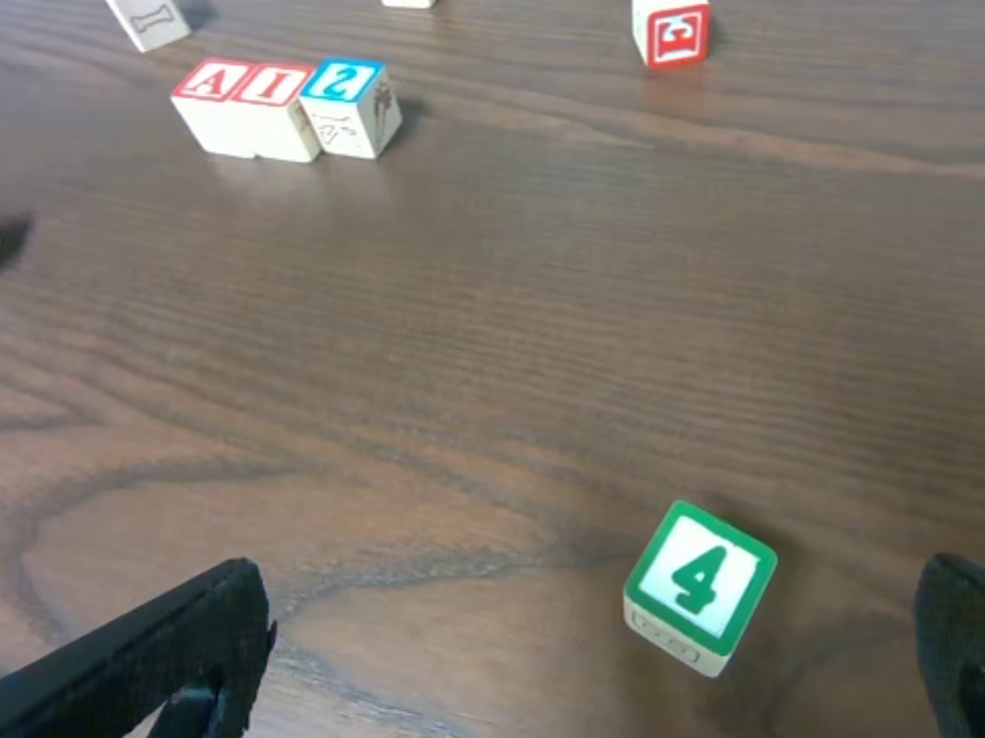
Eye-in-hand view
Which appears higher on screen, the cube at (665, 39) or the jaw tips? The cube at (665, 39) is higher in the frame.
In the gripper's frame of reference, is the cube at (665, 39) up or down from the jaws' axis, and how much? It's 3.2 in up.
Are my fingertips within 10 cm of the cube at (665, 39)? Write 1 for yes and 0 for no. 0
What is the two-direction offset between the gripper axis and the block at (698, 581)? It's 1.1 in right and 1.8 in down.
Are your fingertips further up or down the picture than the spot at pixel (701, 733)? The fingertips are further up in the picture.
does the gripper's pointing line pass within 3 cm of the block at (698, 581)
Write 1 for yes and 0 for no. 0
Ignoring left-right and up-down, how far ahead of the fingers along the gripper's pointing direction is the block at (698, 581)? Roughly 2.2 in ahead of the tips.
